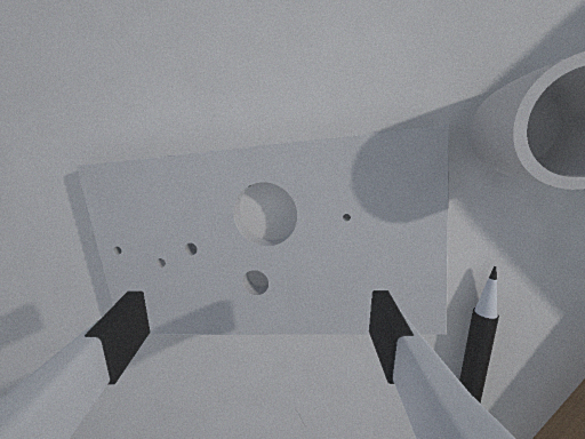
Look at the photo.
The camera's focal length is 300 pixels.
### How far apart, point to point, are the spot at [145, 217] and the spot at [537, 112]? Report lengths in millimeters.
218

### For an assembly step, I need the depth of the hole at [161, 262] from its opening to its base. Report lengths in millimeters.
4

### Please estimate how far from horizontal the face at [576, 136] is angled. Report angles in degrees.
86

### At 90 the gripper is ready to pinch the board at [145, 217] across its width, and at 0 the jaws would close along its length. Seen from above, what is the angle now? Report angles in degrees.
6

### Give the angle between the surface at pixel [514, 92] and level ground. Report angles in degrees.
88

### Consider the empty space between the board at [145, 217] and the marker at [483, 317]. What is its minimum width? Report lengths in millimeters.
15

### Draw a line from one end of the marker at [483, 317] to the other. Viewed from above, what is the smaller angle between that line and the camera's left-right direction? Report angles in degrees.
89

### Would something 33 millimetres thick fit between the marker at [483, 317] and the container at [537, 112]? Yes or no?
Yes.

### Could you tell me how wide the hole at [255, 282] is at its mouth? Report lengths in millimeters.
17

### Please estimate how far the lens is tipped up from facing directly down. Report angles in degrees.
16

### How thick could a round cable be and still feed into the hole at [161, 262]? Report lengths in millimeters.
6

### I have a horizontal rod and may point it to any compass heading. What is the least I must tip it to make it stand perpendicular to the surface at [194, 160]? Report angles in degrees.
90

